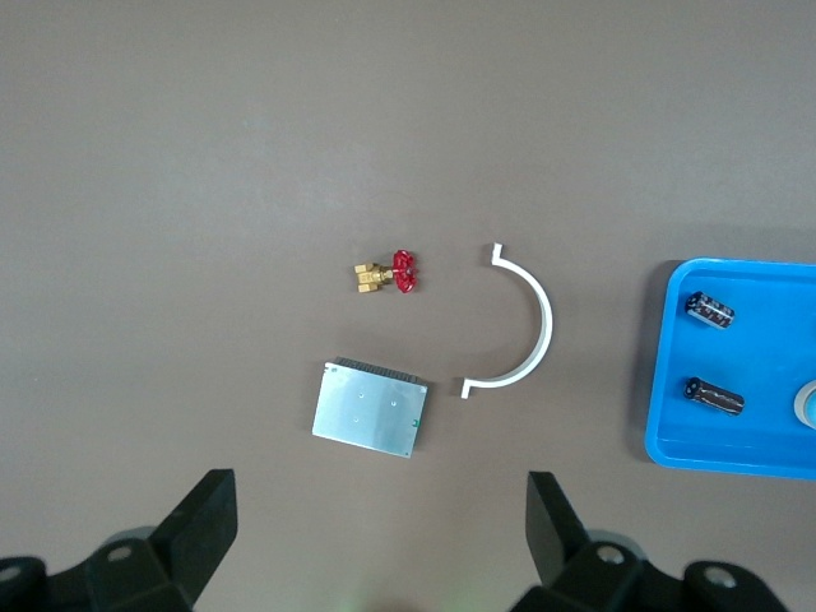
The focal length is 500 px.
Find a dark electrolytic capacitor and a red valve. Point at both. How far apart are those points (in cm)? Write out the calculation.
Dark electrolytic capacitor: pixel (698, 389), depth: about 60.3 cm
Red valve: pixel (403, 260), depth: about 58.8 cm
Gap in the image plane: about 39.4 cm
Depth gap = 60.3 - 58.8 = 1.5 cm
Distance = sqrt(gap in the image plane^2 + depth gap^2) = sqrt(39.4^2 + 1.5^2) = 39.4 cm
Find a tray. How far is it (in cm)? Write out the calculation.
Position in the image: (760, 357)
Edges: (729, 472), (742, 260)
Apparent span = sqrt((742 - 729)^2 + (472 - 260)^2) = 212 px
Actual span: about 26.5 cm
Distance = focal length * actual span / apparent span = 500 * 26.5 / 212 = 62.5 cm
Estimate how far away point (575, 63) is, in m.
0.578
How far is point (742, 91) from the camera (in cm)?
57.1
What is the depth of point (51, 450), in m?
0.695
